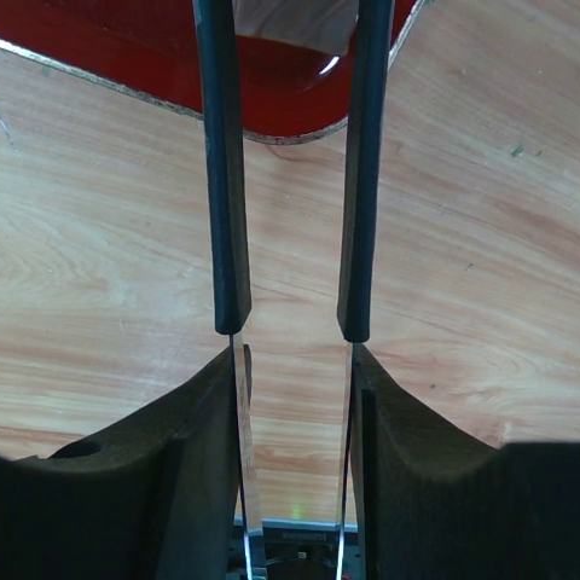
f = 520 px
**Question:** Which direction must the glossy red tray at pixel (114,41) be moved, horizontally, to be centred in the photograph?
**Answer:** right

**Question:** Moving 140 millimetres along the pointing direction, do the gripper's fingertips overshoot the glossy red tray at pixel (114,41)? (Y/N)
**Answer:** Y

